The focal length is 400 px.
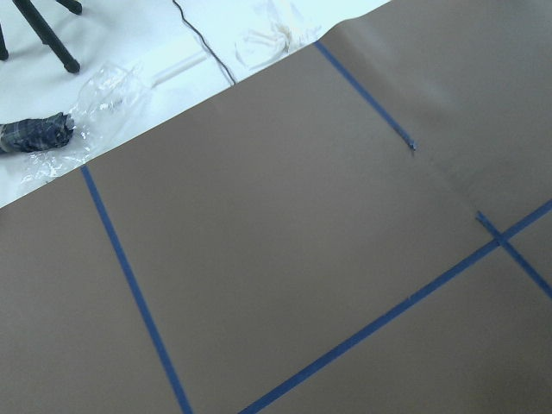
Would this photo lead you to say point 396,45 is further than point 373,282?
Yes

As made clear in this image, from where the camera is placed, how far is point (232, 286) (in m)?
0.470

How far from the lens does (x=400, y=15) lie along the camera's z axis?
2.221 feet

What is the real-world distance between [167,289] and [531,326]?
16.06 inches

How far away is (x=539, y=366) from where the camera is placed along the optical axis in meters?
0.413

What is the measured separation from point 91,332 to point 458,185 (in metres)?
0.481

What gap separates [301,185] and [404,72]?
256 millimetres

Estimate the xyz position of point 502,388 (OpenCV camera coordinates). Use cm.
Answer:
(22.9, 18.2, 40.5)

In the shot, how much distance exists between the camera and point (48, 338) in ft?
1.473

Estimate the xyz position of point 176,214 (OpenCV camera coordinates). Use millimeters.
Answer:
(-130, 6, 520)

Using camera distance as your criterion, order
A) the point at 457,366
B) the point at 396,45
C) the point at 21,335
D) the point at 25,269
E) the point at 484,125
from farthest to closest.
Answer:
1. the point at 396,45
2. the point at 484,125
3. the point at 25,269
4. the point at 21,335
5. the point at 457,366

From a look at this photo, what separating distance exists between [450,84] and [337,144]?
0.671 feet

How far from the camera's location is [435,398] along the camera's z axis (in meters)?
0.404

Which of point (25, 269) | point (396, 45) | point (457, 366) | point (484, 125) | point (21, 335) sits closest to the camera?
point (457, 366)

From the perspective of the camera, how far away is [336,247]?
48.8 centimetres

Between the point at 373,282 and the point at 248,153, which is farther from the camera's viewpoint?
the point at 248,153

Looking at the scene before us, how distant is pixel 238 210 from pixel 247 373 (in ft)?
0.649

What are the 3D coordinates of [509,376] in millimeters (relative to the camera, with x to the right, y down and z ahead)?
(239, 172, 410)

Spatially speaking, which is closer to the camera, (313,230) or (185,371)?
(185,371)

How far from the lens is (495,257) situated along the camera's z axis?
18.64 inches

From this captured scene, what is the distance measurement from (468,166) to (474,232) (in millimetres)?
98

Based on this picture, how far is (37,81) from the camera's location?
1098 millimetres

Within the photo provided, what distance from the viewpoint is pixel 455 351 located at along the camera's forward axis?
0.425 m
